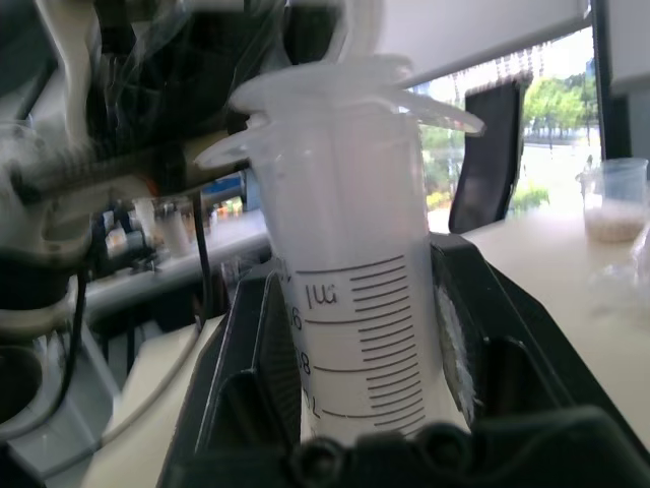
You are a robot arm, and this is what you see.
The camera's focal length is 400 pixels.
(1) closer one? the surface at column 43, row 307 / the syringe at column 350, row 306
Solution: The syringe at column 350, row 306 is in front.
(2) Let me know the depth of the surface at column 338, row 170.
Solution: 7.2 cm from the camera.
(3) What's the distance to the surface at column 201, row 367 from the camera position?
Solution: 6.6 cm.
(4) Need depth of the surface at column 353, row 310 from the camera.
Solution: It's about 7.4 cm away.
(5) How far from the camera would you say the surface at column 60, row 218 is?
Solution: Its depth is about 19.4 cm.
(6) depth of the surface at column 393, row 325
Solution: Maybe 7.6 cm.
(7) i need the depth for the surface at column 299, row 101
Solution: Maybe 7.1 cm.
